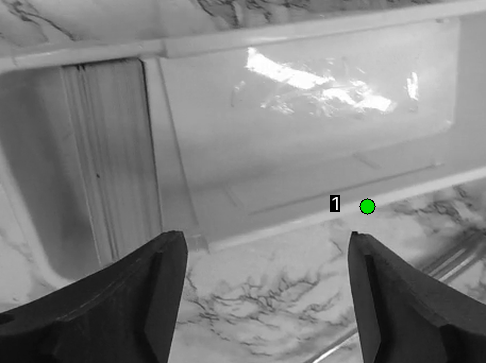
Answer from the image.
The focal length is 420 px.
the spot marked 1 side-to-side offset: right by 5.0 centimetres
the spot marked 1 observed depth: 22.0 centimetres
